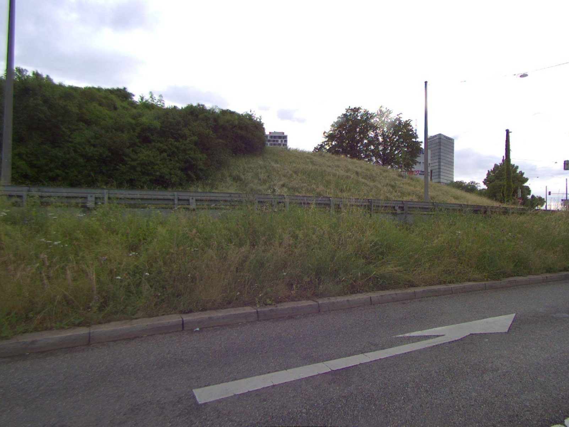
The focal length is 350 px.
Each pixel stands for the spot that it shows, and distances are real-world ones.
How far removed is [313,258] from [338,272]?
1.86 feet

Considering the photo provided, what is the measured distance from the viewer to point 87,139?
67.2 ft

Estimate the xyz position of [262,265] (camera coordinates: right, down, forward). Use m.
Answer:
(-0.36, 0.84, 5.91)

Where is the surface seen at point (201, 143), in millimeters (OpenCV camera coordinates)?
(-5957, -4825, 25754)

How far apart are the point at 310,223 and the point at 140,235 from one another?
351cm

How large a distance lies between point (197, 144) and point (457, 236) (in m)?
21.4

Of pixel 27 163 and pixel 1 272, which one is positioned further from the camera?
pixel 27 163

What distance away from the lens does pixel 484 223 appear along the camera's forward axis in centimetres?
906

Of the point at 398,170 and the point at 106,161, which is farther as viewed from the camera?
the point at 398,170

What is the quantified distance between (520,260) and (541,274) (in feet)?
1.65

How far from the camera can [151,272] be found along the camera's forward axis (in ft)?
18.2

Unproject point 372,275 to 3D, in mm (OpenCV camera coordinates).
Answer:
(1667, 1117, 6501)

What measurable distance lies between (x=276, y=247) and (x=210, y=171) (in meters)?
20.7

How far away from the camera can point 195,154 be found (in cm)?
2411

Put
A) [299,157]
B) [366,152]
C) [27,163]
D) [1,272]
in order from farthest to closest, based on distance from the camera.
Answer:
[366,152] > [299,157] > [27,163] > [1,272]

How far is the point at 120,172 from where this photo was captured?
21.3m

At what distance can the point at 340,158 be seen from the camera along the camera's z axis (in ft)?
130

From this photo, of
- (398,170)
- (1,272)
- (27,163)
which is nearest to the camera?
(1,272)

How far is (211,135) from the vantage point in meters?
25.6

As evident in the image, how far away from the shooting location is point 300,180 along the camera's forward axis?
95.2 ft

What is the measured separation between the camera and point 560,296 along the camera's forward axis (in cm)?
626

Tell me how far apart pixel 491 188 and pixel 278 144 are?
108 feet

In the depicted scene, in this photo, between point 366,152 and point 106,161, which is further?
point 366,152
